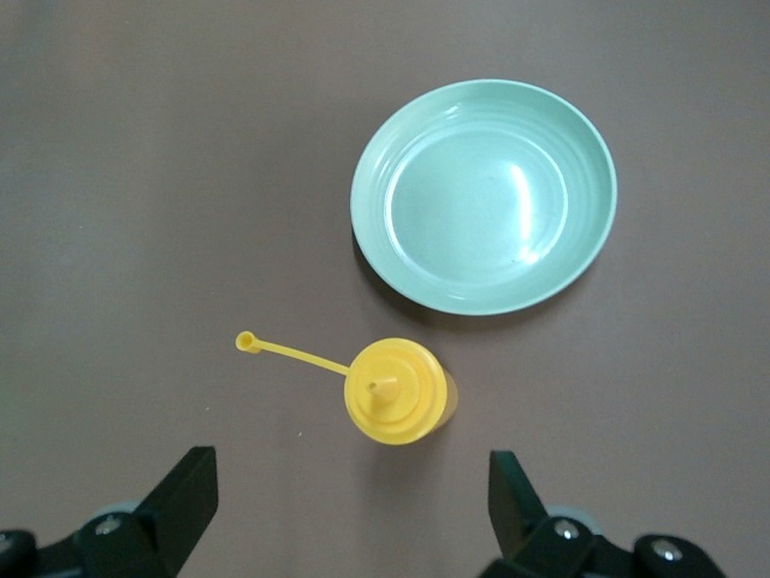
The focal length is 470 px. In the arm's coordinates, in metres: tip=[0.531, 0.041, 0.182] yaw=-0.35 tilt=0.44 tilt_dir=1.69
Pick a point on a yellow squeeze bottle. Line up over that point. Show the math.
Yellow squeeze bottle: at (395, 390)
Spot straight below the gripper: (423, 439)
Gap right in the picture ≈ 0.009 m (measured parallel to the ground, though from here the point appears left of the landing spot)
Gap up in the picture ≈ 0.026 m
Picture right, in the arm's axes = (cos(yaw), sin(yaw)) = (cos(-0.35), sin(-0.35)) = (0.939, -0.343)
Picture up, in the arm's axes = (-sin(yaw), cos(yaw)) = (0.343, 0.939)
Move = gap right · picture right + gap up · picture up = 0.009 · (0.939, -0.343) + 0.026 · (0.343, 0.939) = (0.017, 0.021) m
Goal = tip + move = (0.531, 0.041) + (0.017, 0.021) = (0.548, 0.062) m
Length of the move = √(0.017² + 0.021²) = 0.027 m
Lined up already (within 0.02 m)? 0.027 ≥ 0.02, so no
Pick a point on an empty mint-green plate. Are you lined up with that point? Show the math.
Empty mint-green plate: at (485, 194)
Spot straight below the gripper: (423, 439)
Gap right in the picture ≈ 0.056 m
Gap up in the picture ≈ 0.187 m
Picture right, in the arm's axes = (cos(yaw), sin(yaw)) = (cos(-0.35), sin(-0.35)) = (0.939, -0.343)
Picture up, in the arm's axes = (-sin(yaw), cos(yaw)) = (0.343, 0.939)
Move = gap right · picture right + gap up · picture up = 0.056 · (0.939, -0.343) + 0.187 · (0.343, 0.939) = (0.117, 0.156) m
Goal = tip + move = (0.531, 0.041) + (0.117, 0.156) = (0.648, 0.197) m
Length of the move = √(0.117² + 0.156²) = 0.195 m
Lined up (within 0.02 m)? 0.195 ≥ 0.02, so no
